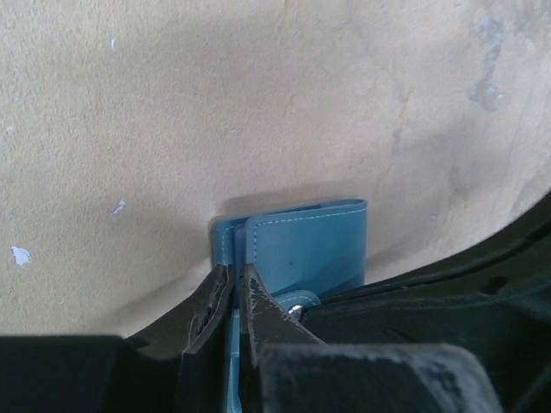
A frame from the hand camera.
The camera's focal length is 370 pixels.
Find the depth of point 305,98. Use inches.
Roughly 6.8 inches
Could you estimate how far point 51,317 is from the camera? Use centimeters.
Roughly 13.2 centimeters
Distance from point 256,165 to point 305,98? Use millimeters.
Roughly 39 millimeters
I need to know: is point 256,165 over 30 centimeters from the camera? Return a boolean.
False
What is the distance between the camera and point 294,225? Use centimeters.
Roughly 16.8 centimeters
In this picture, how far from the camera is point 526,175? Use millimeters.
Roughly 292 millimeters
